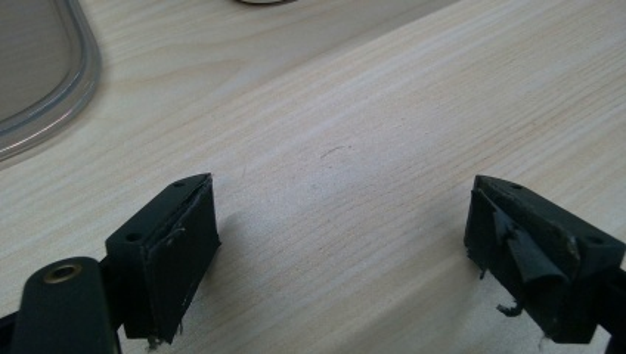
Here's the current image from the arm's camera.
- Estimate how far from the lens the point at (467,65) is. Answer in mm. Just the number.
= 140
- depth of the point at (431,297)
Answer in mm. Just the number.
= 95
- Work out how far the point at (399,18) is from the camera's viewpoint. Answer in mm. Just the number.
= 154
- dist the point at (154,158) to the point at (399,18) in mm? Just the number.
= 128
- Give an estimate of the distance between the point at (431,297) and the point at (397,142). Answer in mm. Just the number.
= 56
- What distance separates the point at (408,61) from the camera in mm? Just the number.
= 141
- Give the depth of the point at (58,34) relative to the camera. Answer in mm. Just the number.
= 143
